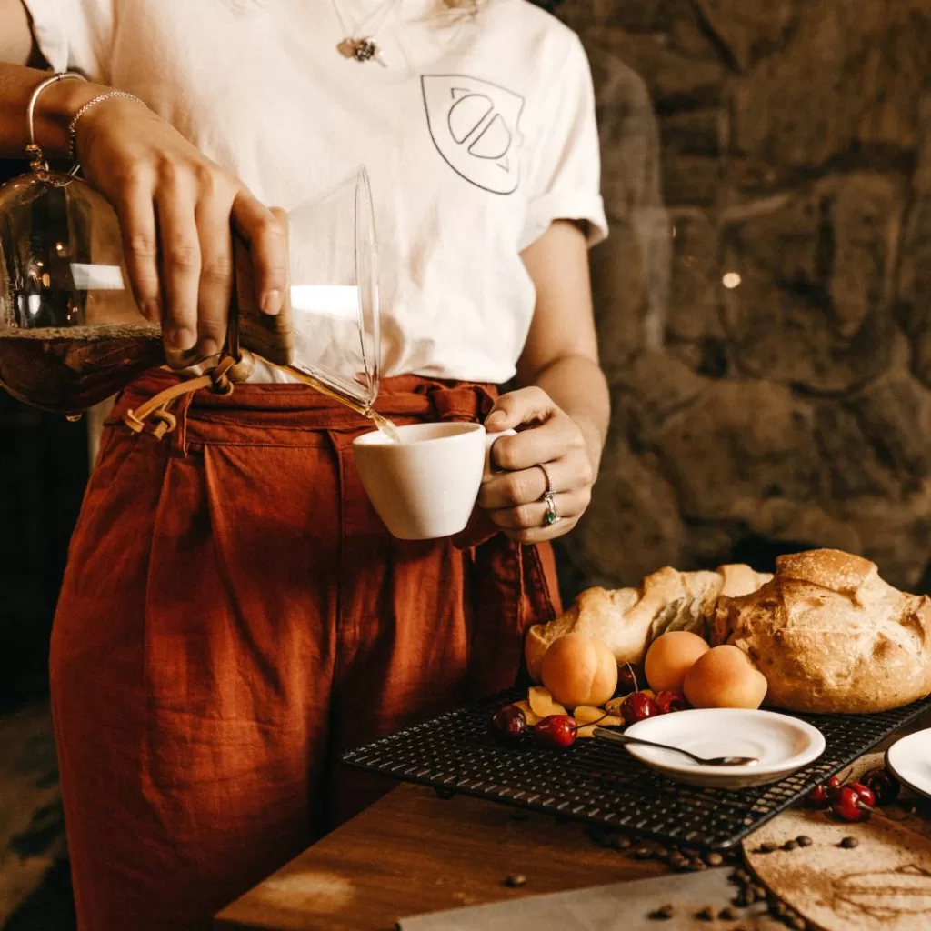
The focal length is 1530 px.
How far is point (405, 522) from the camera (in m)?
1.039
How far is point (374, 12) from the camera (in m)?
1.272
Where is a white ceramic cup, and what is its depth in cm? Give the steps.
Position in the image: (424, 476)
Opposite edges: (367, 494), (513, 434)
Apparent span = √((513 - 367)² + (494 - 434)²) = 158 px
Actual span ≈ 10.5 cm
Distance = focal length · actual span / apparent span = 1530 · 10.5 / 158 = 101.7 cm
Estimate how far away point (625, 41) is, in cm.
181.2
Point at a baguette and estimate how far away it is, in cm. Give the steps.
Position in the image: (644, 612)
Opposite edges: (525, 647), (768, 575)
Apparent span = √((768 - 525)² + (647 - 575)²) = 253 px
Actual span ≈ 21.8 cm
Distance = focal length · actual span / apparent span = 1530 · 21.8 / 253 = 131.8 cm
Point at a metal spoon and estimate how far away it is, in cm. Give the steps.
Position in the image: (675, 749)
Opposite edges: (595, 733), (755, 765)
Apparent span = √((755 - 595)² + (765 - 733)²) = 163 px
Actual span ≈ 11.2 cm
Distance = focal length · actual span / apparent span = 1530 · 11.2 / 163 = 105.1 cm
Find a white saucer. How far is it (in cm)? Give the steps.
Position in the image: (727, 739)
Opposite edges: (628, 745), (824, 746)
Apparent span = √((824 - 628)² + (746 - 745)²) = 196 px
Actual span ≈ 13.4 cm
Distance = focal length · actual span / apparent span = 1530 · 13.4 / 196 = 104.6 cm
